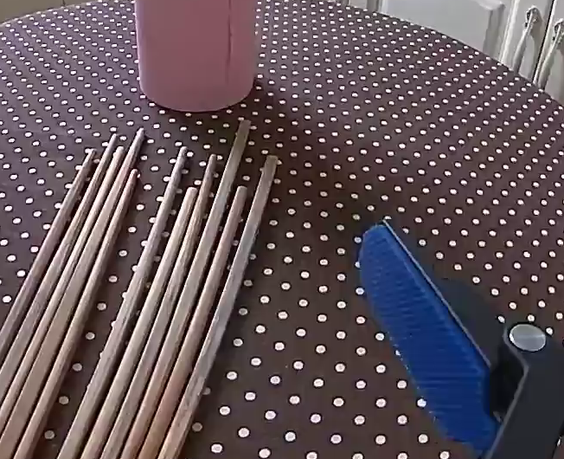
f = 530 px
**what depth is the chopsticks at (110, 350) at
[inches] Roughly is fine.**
8 in

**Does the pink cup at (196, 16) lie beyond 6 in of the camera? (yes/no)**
yes

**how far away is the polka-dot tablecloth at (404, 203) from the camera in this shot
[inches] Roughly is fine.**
12 in

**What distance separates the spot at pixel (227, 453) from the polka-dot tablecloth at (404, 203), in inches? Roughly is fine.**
7 in

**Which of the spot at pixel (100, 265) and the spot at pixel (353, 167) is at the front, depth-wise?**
the spot at pixel (100, 265)

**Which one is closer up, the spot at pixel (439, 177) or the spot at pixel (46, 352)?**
the spot at pixel (46, 352)

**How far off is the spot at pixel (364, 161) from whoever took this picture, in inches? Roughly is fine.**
13 in

